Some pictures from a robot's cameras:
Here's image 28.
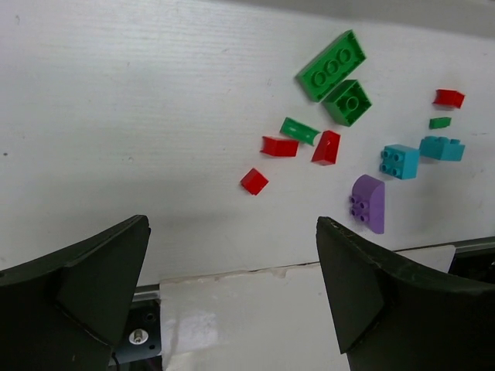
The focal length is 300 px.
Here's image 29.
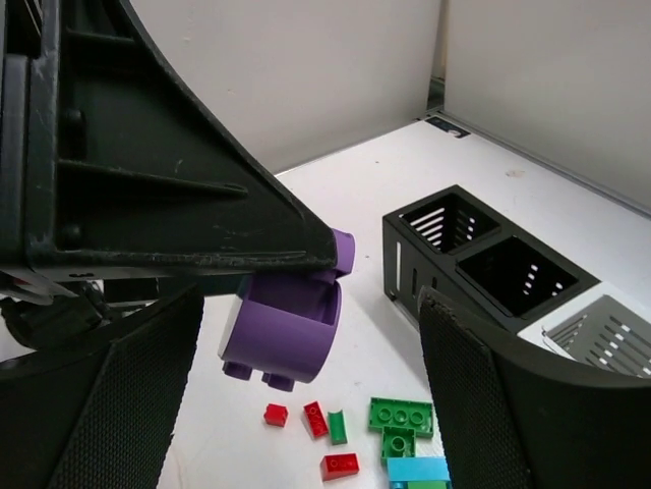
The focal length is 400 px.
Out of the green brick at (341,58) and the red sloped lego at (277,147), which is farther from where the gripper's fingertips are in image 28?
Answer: The green brick.
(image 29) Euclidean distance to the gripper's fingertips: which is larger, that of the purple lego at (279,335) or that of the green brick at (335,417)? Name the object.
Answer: The green brick.
